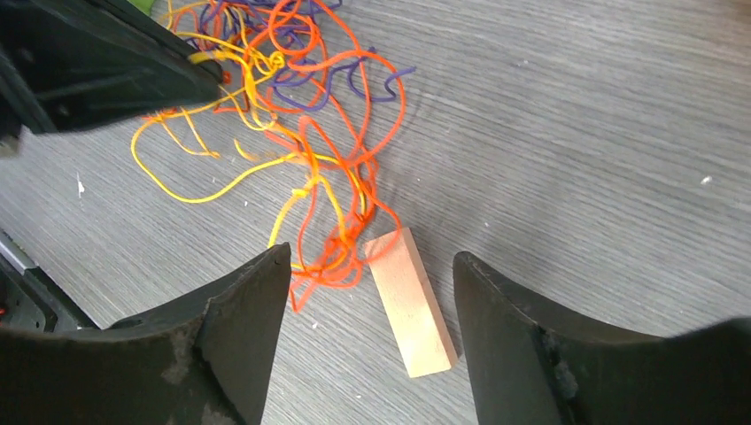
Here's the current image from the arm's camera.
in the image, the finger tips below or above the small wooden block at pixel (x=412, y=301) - above
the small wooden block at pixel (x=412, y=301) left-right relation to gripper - right
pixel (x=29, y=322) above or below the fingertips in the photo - below
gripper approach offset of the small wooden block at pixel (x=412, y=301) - 0.009 metres
